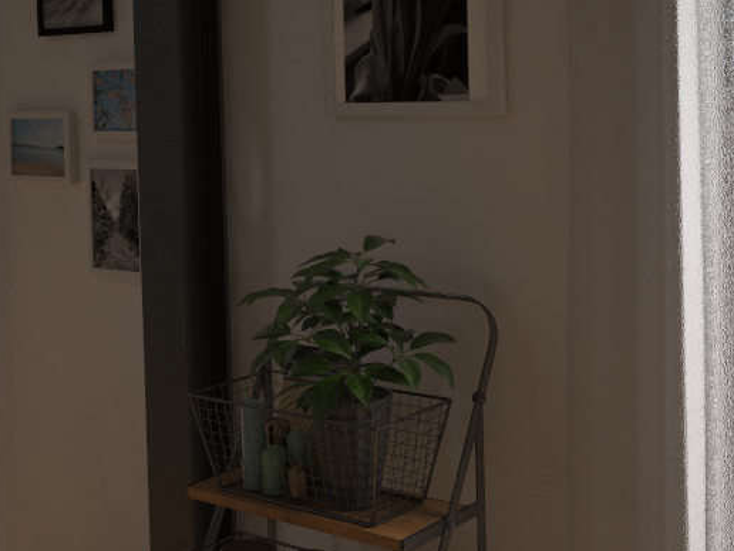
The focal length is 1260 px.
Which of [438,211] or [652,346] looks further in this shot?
[438,211]

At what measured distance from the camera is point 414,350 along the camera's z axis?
254cm

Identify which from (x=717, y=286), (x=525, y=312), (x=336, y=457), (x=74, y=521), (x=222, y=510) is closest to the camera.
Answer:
(x=717, y=286)

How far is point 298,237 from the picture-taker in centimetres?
268

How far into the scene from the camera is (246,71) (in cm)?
270

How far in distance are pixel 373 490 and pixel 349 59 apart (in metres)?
0.86

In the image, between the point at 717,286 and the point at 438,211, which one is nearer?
the point at 717,286

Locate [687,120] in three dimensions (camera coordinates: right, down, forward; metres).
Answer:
(0.54, -0.26, 2.13)

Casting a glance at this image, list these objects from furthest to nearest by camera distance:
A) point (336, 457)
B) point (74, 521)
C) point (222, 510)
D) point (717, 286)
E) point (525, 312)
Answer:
point (74, 521), point (222, 510), point (525, 312), point (336, 457), point (717, 286)

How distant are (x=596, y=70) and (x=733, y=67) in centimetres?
23

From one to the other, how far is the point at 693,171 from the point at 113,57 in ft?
4.75

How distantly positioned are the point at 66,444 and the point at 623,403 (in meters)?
1.56

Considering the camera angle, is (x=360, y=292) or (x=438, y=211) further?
(x=438, y=211)

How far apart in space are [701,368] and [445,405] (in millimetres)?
534

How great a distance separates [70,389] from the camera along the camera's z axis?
3189 mm

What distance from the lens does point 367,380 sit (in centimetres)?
219

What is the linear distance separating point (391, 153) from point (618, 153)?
0.49m

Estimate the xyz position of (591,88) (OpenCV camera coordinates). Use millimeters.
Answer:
(387, -321, 2175)

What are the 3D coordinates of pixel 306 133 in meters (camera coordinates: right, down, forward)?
(-0.13, -0.30, 2.63)

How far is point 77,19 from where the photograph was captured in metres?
2.98

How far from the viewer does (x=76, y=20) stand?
2.99 meters

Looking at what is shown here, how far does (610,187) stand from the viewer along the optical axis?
221 centimetres

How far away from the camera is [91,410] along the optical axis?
10.3 feet
